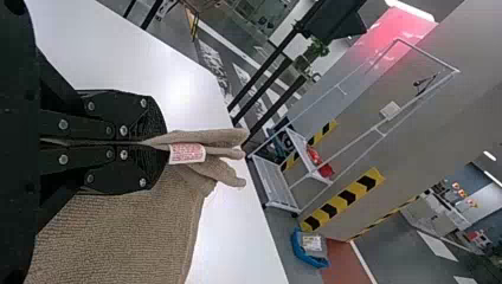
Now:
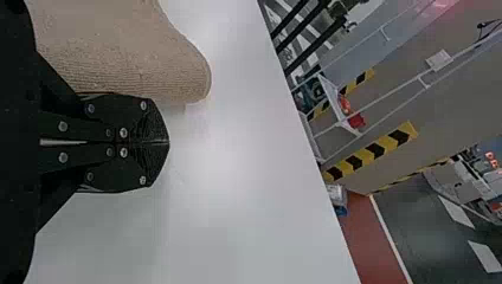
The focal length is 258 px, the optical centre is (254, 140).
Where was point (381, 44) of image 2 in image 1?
[340, 98]
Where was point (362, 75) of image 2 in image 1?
[327, 125]
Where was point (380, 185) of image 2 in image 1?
[358, 230]
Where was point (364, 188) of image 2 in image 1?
[343, 235]
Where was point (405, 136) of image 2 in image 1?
[372, 182]
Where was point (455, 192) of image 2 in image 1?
[432, 225]
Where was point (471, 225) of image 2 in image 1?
[454, 258]
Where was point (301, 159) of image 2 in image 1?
[258, 245]
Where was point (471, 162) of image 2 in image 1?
[442, 194]
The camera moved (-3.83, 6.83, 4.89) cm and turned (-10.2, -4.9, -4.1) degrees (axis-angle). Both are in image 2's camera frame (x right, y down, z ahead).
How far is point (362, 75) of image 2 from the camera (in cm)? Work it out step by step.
In image 1: (327, 125)
Lens distortion: small
With the camera's turn undone = (327, 125) rotated by (10.2, 4.9, 4.1) degrees = (356, 83)
Parallax in y = 83 - 75 = 8 px, too small to triangulate
Depth ≈ 220.4 cm
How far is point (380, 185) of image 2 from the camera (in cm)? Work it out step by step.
In image 1: (358, 230)
Lens distortion: small
With the camera's turn undone = (358, 230) rotated by (10.2, 4.9, 4.1) degrees = (374, 191)
Parallax in x = 374 - 380 = -6 px, too small to triangulate
Depth ≈ 245.6 cm
